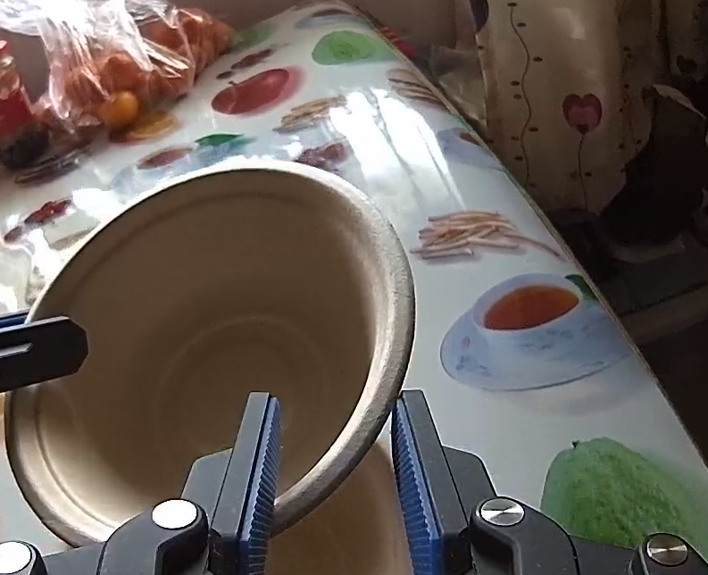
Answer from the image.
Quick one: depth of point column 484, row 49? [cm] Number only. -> 52.1
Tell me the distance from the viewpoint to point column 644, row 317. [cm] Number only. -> 65.4
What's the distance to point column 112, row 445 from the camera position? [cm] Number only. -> 16.7
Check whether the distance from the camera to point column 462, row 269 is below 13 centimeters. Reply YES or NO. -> NO
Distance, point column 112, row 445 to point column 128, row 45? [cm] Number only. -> 47.6
